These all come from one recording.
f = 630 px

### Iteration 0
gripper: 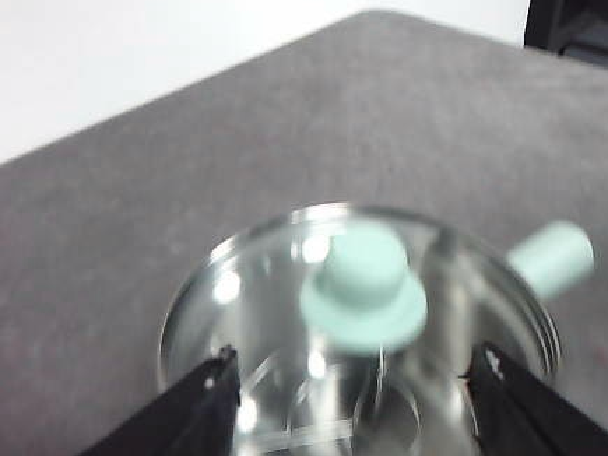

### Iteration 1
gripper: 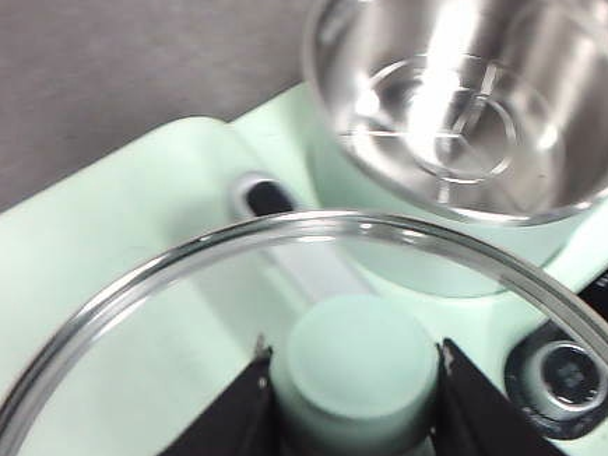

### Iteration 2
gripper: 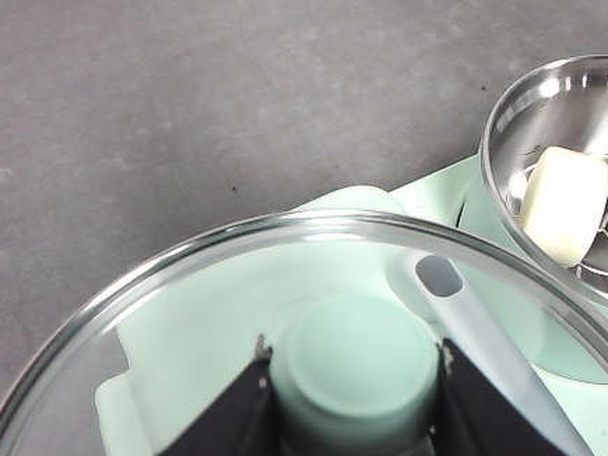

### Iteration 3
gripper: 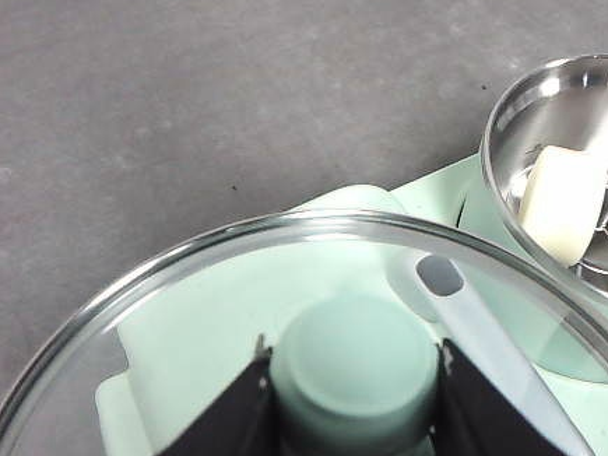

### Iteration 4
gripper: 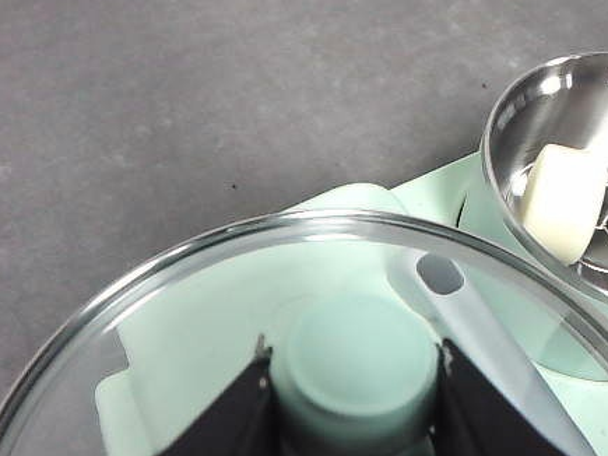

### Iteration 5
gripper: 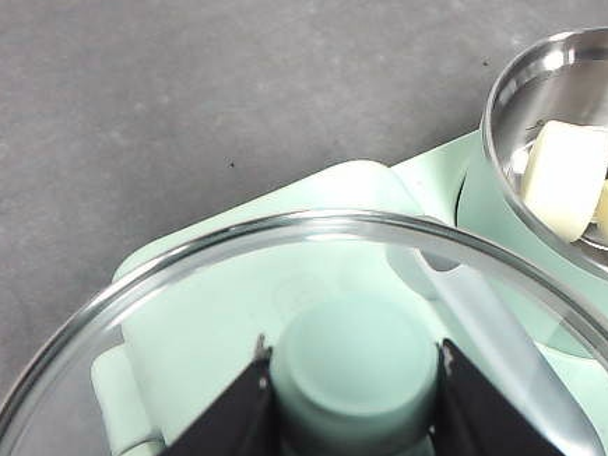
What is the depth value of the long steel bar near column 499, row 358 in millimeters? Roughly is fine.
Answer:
259 mm
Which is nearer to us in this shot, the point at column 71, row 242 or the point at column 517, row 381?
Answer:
the point at column 517, row 381
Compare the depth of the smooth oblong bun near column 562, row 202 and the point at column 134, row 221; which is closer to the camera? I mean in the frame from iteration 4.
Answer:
the smooth oblong bun near column 562, row 202
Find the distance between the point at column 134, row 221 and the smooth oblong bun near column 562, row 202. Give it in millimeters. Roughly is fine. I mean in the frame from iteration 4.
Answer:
284 mm
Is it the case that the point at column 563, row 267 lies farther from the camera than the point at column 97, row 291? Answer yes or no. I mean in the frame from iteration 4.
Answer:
no
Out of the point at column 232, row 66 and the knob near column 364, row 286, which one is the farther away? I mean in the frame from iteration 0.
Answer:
the point at column 232, row 66
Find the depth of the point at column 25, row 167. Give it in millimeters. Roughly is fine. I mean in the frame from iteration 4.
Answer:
478 mm
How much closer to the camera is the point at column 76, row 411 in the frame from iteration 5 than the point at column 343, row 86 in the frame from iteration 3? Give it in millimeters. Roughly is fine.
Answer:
144 mm
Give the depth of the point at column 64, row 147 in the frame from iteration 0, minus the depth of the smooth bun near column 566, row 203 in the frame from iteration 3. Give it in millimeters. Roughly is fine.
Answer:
343 mm
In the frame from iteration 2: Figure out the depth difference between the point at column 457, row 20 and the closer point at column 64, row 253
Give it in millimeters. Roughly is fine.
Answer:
122 mm
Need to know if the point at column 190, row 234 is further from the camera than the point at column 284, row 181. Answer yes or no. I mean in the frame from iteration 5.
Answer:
no
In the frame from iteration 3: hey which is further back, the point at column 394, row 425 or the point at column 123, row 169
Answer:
the point at column 123, row 169
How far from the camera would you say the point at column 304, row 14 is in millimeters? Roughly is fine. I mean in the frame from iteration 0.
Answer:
884 mm
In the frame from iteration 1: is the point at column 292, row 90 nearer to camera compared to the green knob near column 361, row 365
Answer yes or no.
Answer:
no
